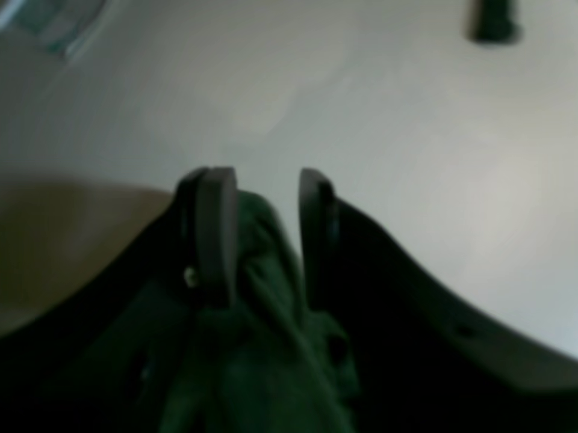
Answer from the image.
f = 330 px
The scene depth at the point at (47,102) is 257 millimetres.
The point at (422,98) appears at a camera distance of 238 millimetres.
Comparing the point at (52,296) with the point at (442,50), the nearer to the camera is the point at (52,296).
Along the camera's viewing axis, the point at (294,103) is 241 millimetres out.
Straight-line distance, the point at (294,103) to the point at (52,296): 216 millimetres.
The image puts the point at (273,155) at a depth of 231 millimetres.
